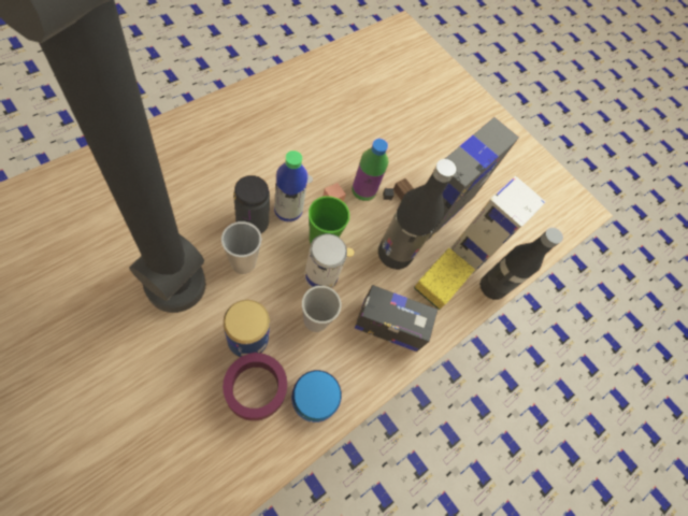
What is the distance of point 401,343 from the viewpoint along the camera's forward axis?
89.5cm

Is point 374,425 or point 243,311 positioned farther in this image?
point 374,425

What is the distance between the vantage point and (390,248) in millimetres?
918

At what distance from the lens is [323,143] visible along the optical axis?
1081mm

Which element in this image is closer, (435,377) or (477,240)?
(477,240)

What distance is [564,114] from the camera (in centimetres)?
237.8

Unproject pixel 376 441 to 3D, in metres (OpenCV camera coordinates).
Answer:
(0.109, 0.607, 1.589)

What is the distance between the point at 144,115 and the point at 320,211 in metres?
0.49

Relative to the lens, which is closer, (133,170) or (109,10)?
(109,10)

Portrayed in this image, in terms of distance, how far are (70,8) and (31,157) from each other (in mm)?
1832

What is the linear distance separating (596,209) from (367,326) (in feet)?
2.13

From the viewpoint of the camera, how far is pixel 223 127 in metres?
1.06

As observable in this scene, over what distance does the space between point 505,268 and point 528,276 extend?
4.2cm

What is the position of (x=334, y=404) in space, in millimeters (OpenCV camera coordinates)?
(-15, 248, 811)

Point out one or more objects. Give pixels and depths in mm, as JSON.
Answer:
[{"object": "can", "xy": [316, 396], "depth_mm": 813}, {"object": "box", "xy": [396, 318], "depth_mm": 849}, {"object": "cup", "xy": [320, 307], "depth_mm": 906}]

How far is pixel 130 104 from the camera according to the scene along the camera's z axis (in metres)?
0.43

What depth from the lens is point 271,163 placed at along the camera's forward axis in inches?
40.81

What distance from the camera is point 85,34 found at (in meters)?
0.35
